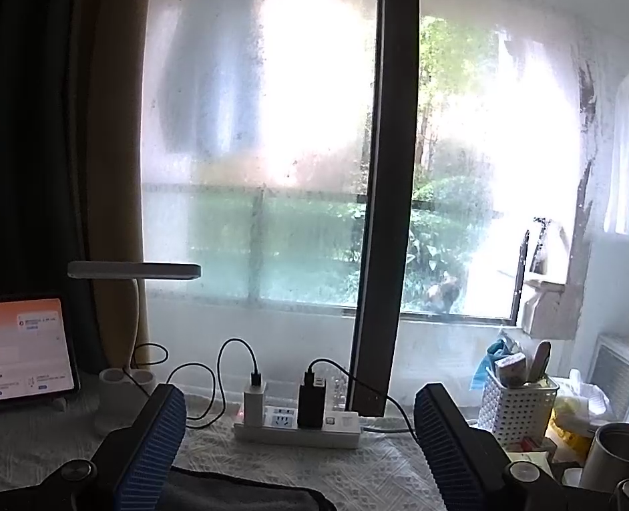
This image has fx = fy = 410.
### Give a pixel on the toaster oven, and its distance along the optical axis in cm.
Toaster oven not visible

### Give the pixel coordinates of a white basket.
x=516, y=411

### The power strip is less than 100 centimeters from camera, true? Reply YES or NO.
YES

